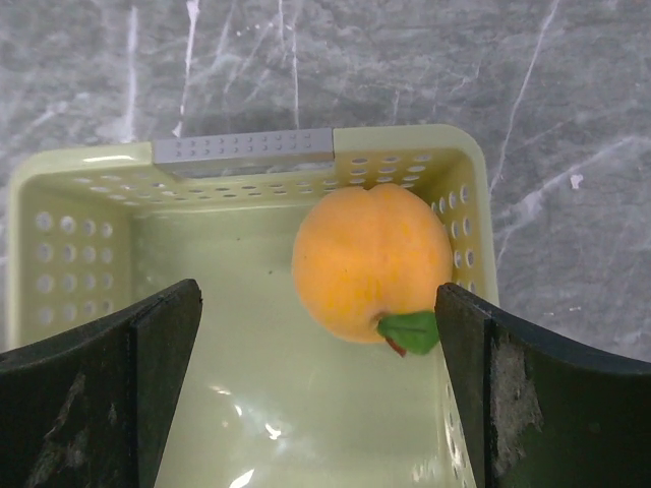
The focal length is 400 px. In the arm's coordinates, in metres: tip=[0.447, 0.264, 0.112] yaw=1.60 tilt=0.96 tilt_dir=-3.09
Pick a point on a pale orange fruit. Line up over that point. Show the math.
Pale orange fruit: pixel (371, 259)
Spot straight below the gripper: (327, 284)
Error right in the image ~ 0.019 m
Error up in the image ~ 0.011 m
Image right, in the arm's axes = (cos(yaw), sin(yaw)) = (cos(1.60), sin(1.60)) = (-0.029, 1.000)
Image up, in the arm's axes = (-sin(yaw), cos(yaw)) = (-1.000, -0.029)
Move = error right * image right + error up * image up = 0.019 * (-0.029, 1.000) + 0.011 * (-1.000, -0.029) = (-0.012, 0.019) m
Target = tip + move = (0.447, 0.264) + (-0.012, 0.019) = (0.435, 0.283) m
Distance to move = sqrt((-0.012)**2 + 0.019**2) = 0.022 m
Lined up already (within 0.02 m)? 0.022 >= 0.02, so no
